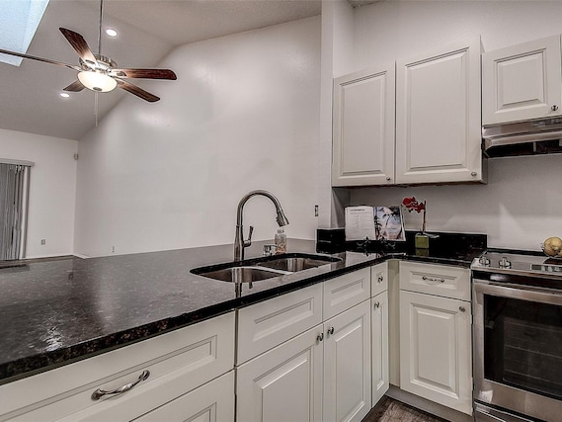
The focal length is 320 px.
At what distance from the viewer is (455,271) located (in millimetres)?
1704

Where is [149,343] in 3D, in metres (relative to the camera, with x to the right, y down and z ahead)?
(-0.30, 0.30, 0.74)

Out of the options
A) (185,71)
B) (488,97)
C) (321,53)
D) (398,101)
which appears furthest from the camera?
(185,71)

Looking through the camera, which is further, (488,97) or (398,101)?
(398,101)

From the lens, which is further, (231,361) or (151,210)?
(151,210)

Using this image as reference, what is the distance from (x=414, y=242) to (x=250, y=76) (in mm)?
2423

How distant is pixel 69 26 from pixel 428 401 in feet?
17.1

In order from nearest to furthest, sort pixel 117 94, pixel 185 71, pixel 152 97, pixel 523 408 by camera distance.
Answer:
pixel 523 408
pixel 152 97
pixel 185 71
pixel 117 94

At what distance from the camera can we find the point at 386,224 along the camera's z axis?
223cm

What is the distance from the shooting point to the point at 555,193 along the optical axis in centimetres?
189

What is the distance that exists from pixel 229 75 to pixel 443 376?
11.4 ft

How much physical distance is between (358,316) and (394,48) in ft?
7.05

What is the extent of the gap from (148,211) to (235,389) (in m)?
4.35

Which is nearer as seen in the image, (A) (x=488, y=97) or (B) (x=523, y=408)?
(B) (x=523, y=408)

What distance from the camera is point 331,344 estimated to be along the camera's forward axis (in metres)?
1.37

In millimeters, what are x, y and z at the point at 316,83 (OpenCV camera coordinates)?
(332, -1183, 2934)

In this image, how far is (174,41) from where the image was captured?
421cm

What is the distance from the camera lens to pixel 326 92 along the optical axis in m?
2.52

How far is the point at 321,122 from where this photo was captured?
8.36ft

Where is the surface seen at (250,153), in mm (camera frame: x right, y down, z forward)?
(-324, -613, 3400)

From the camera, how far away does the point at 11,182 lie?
255 inches

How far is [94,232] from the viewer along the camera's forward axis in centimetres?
633

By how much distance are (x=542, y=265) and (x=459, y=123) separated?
93cm
